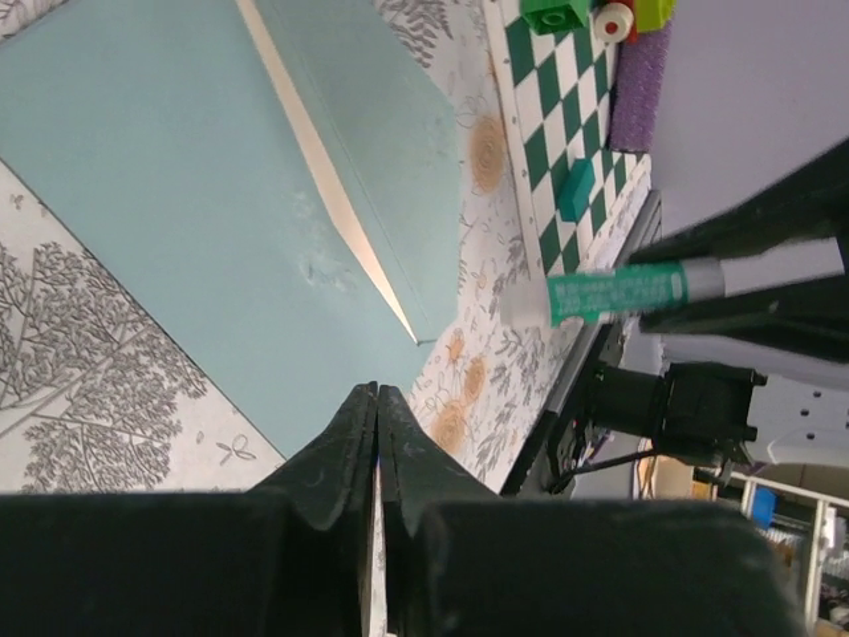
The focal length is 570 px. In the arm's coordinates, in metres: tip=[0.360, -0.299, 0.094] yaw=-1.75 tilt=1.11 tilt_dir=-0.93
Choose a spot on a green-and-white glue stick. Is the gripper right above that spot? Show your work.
Green-and-white glue stick: at (633, 288)
Where the gripper would land: (192, 356)
Gap right in the image ≈ 0.098 m
Gap up in the image ≈ 0.023 m
Image right, in the arm's axes = (cos(yaw), sin(yaw)) = (cos(-1.75), sin(-1.75)) = (-0.178, -0.984)
Image up, in the arm's axes = (-sin(yaw), cos(yaw)) = (0.984, -0.178)
Move = gap right × image right + gap up × image up = 0.098 × (-0.178, -0.984) + 0.023 × (0.984, -0.178) = (0.005, -0.101) m
New position = tip + move = (0.360, -0.299) + (0.005, -0.101) = (0.365, -0.400) m
Distance to move = √(0.005² + (-0.101)²) = 0.101 m
Lined up (within 0.02 m)? 0.101 ≥ 0.02, so no
